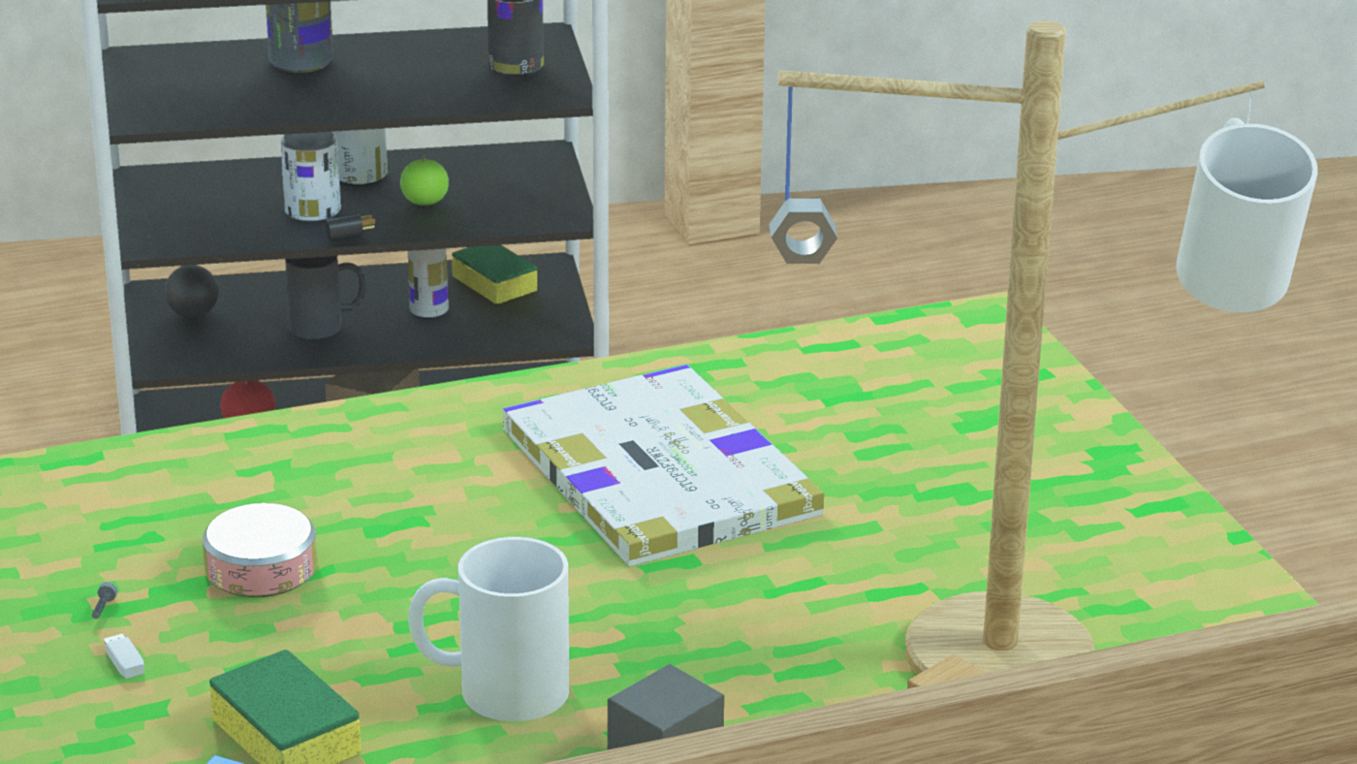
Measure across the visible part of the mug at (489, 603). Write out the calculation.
Physical size ≈ 12.3 cm
Opposite edges: (489, 541), (489, 716)
Size in the image = 716 - 541 = 175 px
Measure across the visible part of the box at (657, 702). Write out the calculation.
Physical size ≈ 7.6 cm
Opposite edges: (608, 713), (716, 691)
Size in the image = √((716 - 608)² + (713 - 691)²) = 110 px
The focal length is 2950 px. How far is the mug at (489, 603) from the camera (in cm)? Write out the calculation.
Distance = focal length × physical size / size in the image = 2950 × 12.3 / 175 = 207.3 cm
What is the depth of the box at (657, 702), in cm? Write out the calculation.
Distance = focal length × physical size / size in the image = 2950 × 7.6 / 110 = 203.8 cm
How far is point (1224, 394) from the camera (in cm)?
429.5
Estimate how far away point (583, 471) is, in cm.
233.5
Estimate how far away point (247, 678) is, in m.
2.057
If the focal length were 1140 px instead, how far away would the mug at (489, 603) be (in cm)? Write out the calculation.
Distance = focal length × physical size / size in the image = 1140 × 12.3 / 175 = 80.1 cm
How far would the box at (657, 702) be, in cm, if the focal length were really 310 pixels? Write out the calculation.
Distance = focal length × physical size / size in the image = 310 × 7.6 / 110 = 21.4 cm
